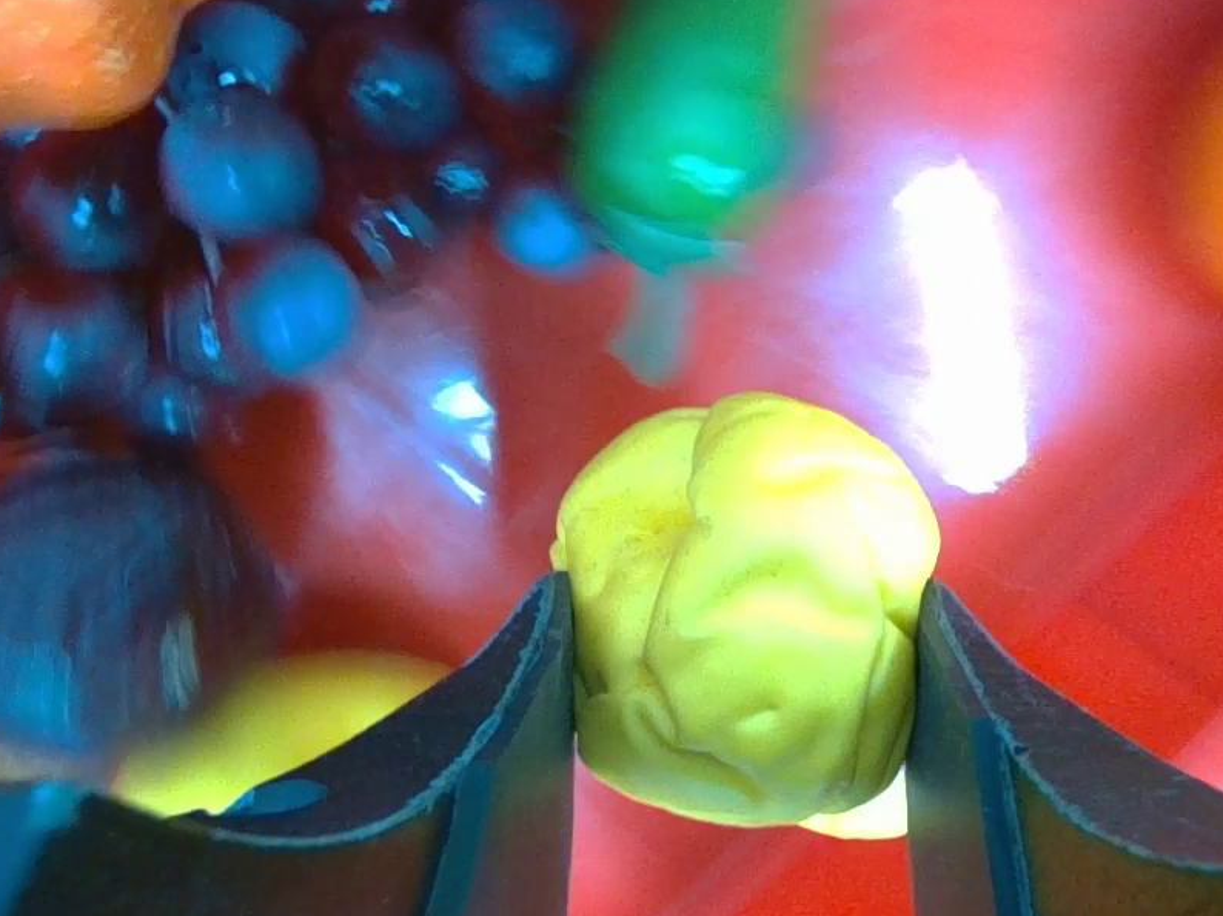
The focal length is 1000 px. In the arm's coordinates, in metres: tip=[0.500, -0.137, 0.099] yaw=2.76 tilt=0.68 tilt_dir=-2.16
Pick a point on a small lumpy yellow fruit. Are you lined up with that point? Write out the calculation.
Small lumpy yellow fruit: at (746, 530)
Where the gripper would land if lowered straight down: (754, 609)
Offset right in the image ≈ -0.005 m
Offset up in the image ≈ 0.018 m
Image right, in the arm's axes = (cos(yaw), sin(yaw)) = (cos(2.76), sin(2.76)) = (-0.928, 0.372)
Image up, in the arm's axes = (-sin(yaw), cos(yaw)) = (-0.372, -0.928)
Move = offset right · image right + offset up · image up = -0.005 · (-0.928, 0.372) + 0.018 · (-0.372, -0.928) = (-0.002, -0.019) m
Goal = tip + move = (0.500, -0.137) + (-0.002, -0.019) = (0.498, -0.156) m
Length of the move = √((-0.002)² + (-0.019)²) = 0.019 m
Lined up (within 0.02 m)? 0.019 < 0.02, so yes
